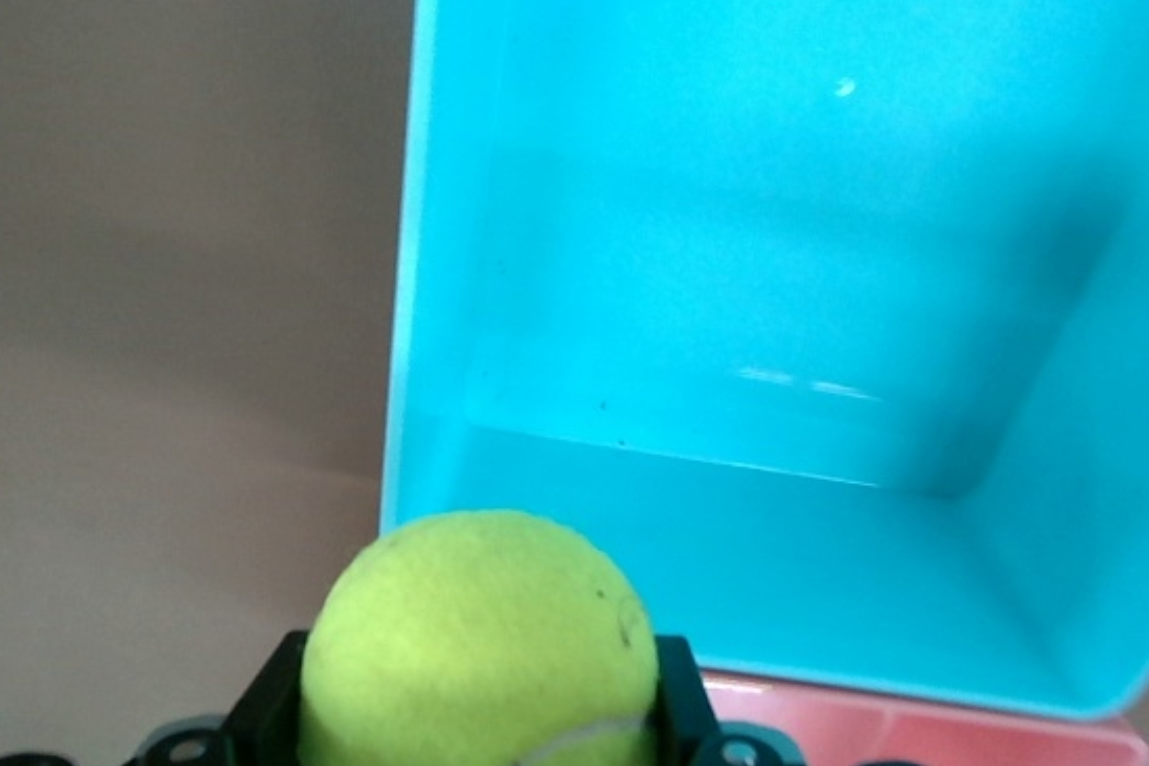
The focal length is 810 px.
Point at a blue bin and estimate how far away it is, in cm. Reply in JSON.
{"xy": [802, 291], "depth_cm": 30.9}
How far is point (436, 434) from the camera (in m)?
0.280
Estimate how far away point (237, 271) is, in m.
0.307
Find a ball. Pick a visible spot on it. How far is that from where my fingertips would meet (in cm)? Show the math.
Where the fingertips would meet: at (491, 672), depth ≈ 16.4 cm
Ball: at (478, 739), depth ≈ 12.0 cm
Forward = object depth − fingertip depth = 12.0 − 16.4 = -4.4 cm
Right of the fingertips ≈ 0.1 cm
Down from the fingertips ≈ -0.6 cm
Straight-line distance = √(forward² + right² + down²) = √((-4.4)² + 0.1² + (-0.6)²) = 4.4 cm
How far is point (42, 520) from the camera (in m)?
0.372
